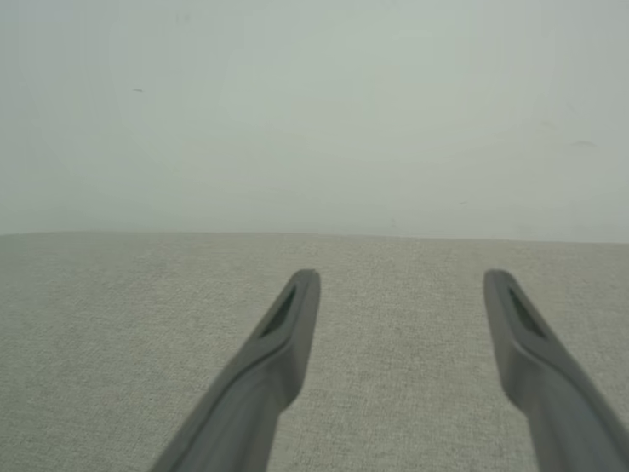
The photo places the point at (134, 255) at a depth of 540 millimeters.
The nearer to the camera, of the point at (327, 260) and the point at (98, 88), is the point at (327, 260).
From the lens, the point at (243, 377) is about 79 millimeters away.
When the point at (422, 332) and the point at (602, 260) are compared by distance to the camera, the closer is the point at (422, 332).
